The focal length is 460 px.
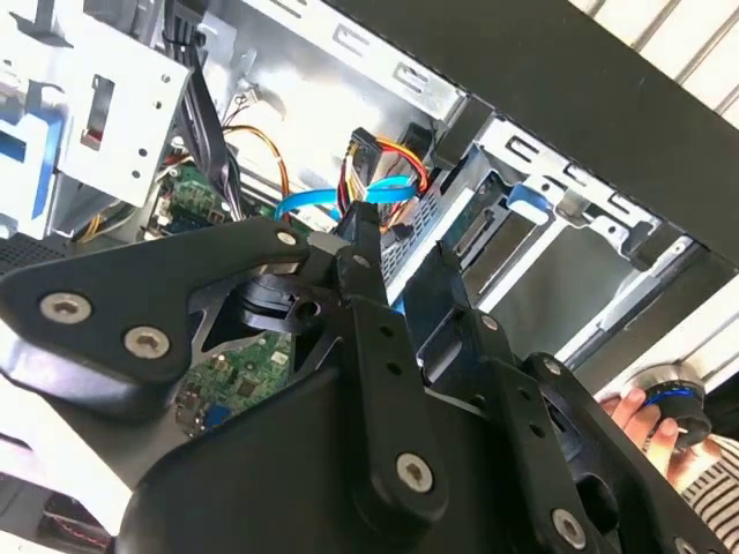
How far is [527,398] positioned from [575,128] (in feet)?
0.333

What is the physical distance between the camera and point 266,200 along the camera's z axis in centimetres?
34.7

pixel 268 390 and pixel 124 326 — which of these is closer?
pixel 124 326

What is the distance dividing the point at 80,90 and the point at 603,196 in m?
0.194

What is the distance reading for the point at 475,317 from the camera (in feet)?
0.398

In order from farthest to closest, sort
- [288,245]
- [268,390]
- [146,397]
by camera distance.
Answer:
[268,390] > [288,245] > [146,397]

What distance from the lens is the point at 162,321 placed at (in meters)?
0.071

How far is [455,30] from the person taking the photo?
13.9 centimetres

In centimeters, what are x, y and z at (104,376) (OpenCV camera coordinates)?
(-3.5, 1.3, 6.0)

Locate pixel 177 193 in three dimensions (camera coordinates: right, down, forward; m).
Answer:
(-0.140, -0.060, 0.336)

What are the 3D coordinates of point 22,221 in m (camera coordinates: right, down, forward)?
(-0.143, -0.022, 0.188)

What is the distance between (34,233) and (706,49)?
1.312 feet

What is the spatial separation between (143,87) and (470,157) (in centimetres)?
14.0

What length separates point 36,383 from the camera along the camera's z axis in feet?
0.200

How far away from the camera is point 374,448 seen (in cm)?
6.3

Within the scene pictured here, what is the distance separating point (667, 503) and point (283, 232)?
0.097 metres

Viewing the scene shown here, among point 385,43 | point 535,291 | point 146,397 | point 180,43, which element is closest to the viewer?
point 146,397

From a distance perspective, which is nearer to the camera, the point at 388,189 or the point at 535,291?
the point at 388,189

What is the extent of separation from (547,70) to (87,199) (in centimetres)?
20.7

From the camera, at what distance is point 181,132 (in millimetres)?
223

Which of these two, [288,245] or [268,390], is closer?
[288,245]

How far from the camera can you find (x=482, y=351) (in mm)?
108

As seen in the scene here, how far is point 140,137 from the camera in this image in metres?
0.170
